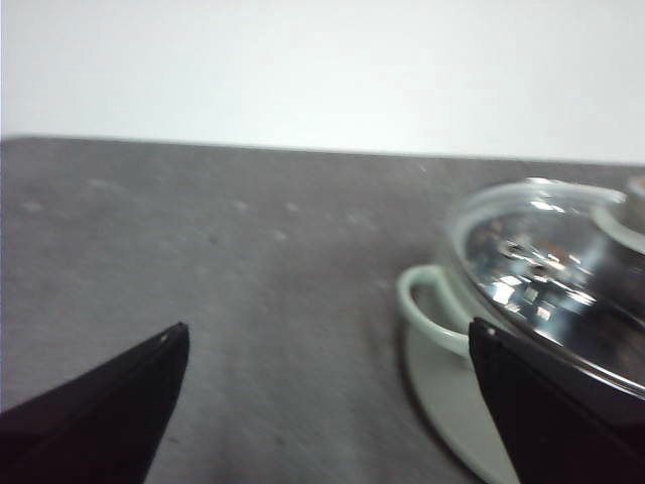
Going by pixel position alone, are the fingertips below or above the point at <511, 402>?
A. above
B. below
A.
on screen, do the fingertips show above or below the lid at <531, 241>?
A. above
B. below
B.
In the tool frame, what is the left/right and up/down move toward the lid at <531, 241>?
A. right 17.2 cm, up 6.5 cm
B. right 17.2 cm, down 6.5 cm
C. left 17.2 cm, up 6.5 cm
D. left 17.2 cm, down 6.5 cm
B.
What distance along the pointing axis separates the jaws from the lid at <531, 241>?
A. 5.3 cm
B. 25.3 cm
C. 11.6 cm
B.
